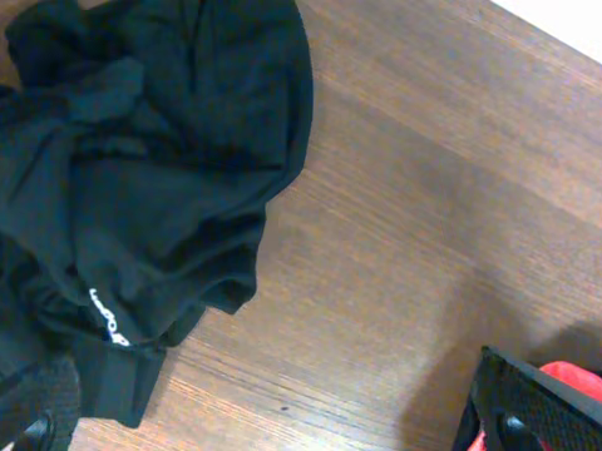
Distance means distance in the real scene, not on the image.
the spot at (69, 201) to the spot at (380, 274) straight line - 9.8in.
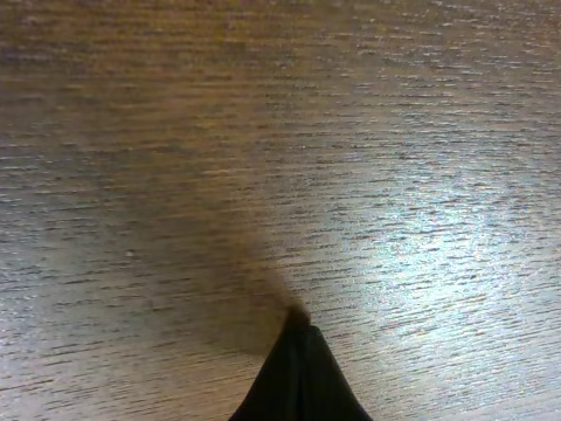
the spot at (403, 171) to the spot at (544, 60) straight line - 1.4in.
